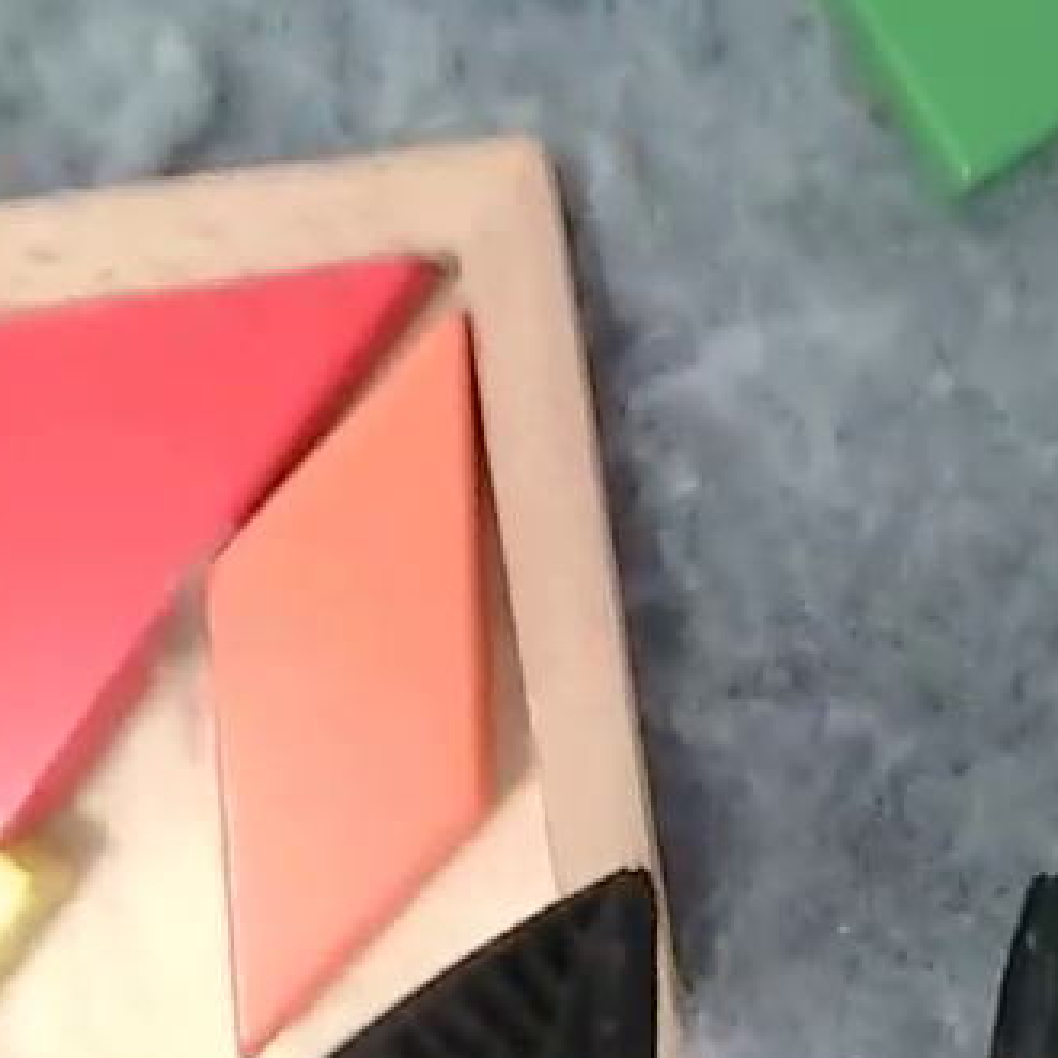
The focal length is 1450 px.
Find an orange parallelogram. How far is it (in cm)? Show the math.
Position in the image: (360, 674)
Opposite edges: (209, 690), (491, 681)
Size in the image = √((491 − 209)² + (690 − 681)²) = 282 px
Real size ≈ 2.8 cm
Depth = focal length × real size / size in the image = 1450 × 2.8 / 282 = 14.4 cm
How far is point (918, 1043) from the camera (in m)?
0.157
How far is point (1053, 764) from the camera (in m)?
0.154
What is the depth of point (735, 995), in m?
0.156
